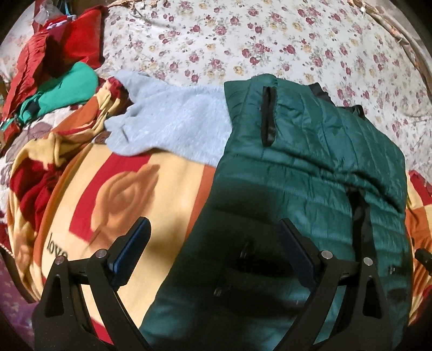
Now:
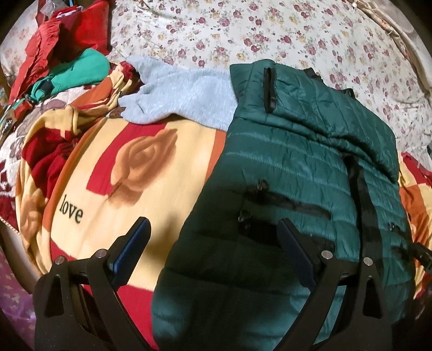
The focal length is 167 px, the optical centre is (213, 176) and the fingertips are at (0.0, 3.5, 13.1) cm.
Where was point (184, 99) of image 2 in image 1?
[168, 129]
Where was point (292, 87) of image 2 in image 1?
[295, 113]
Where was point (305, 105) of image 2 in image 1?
[310, 135]
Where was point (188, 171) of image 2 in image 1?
[168, 222]
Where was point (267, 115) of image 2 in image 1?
[264, 150]
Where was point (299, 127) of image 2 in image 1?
[301, 162]
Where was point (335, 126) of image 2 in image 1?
[343, 160]
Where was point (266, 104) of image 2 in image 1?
[264, 135]
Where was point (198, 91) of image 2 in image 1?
[186, 117]
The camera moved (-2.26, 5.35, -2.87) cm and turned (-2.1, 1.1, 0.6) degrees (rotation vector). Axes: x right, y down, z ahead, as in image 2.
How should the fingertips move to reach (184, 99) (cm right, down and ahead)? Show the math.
In image 1: (168, 129)
Lens distortion: too large to triangulate
Depth by eye ≈ 26.0 cm
Right of the camera ≈ -5.1 cm
Down from the camera ≈ -13.2 cm
Offset = (right, down, depth) − fingertips = (-5.1, -13.2, 26.0) − (0.0, 3.5, 13.1) = (-5.1, -16.7, 12.9) cm
Between the fingers? no
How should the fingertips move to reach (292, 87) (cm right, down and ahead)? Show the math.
In image 1: (295, 113)
Lens distortion: too large to triangulate
Depth by eye ≈ 23.9 cm
Right of the camera ≈ 13.9 cm
Down from the camera ≈ -15.6 cm
Offset = (right, down, depth) − fingertips = (13.9, -15.6, 23.9) − (0.0, 3.5, 13.1) = (13.9, -19.1, 10.8) cm
Between the fingers? no
